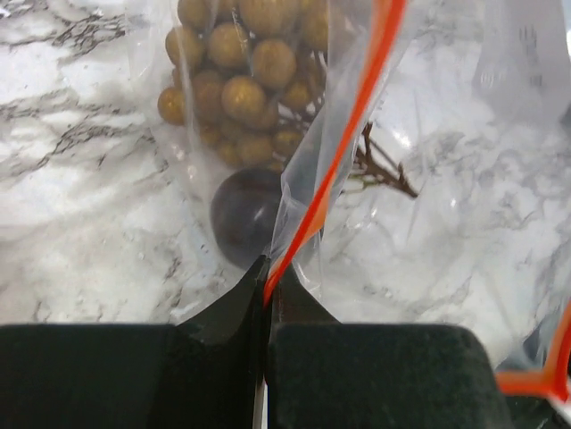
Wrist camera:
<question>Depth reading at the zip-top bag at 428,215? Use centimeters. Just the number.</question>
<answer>32.2</answer>
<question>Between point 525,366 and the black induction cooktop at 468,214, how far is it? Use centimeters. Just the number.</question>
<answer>not in frame</answer>
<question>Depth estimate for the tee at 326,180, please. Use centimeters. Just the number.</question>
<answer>not in view</answer>
